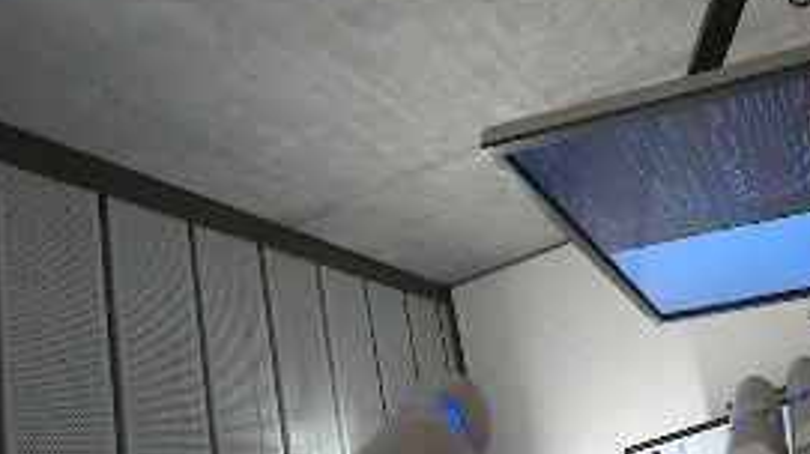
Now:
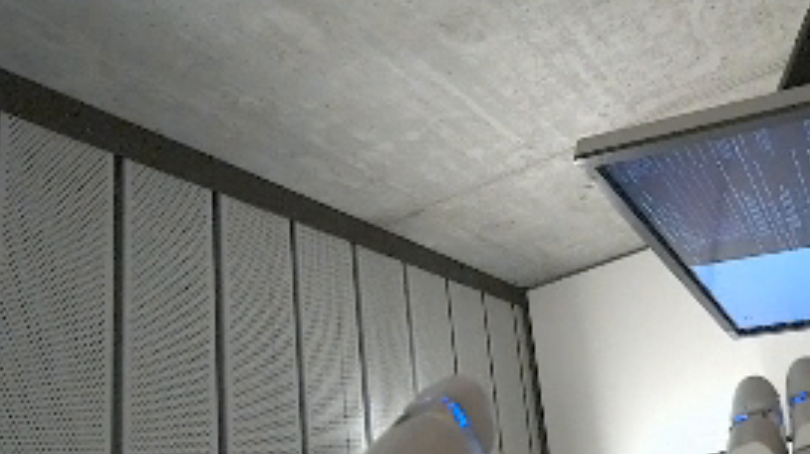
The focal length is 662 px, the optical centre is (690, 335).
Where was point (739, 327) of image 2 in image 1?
[661, 312]
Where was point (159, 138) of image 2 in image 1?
[35, 139]
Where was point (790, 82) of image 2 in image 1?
[696, 68]
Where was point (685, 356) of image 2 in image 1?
[614, 347]
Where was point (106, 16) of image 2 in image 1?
out of view
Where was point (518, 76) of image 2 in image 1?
[429, 67]
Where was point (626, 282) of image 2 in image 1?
[552, 275]
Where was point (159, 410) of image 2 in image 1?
[48, 429]
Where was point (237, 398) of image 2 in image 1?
[137, 412]
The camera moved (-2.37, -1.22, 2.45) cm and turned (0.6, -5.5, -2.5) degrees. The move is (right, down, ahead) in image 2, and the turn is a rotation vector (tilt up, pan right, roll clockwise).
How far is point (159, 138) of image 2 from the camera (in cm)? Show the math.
Match in image 1: (35, 139)
Lens distortion: small, but non-square pixels can throw off triangulation
Depth ≈ 151.2 cm
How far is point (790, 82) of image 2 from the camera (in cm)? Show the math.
Match in image 1: (696, 68)
Lens distortion: small, but non-square pixels can throw off triangulation
Depth ≈ 90.7 cm
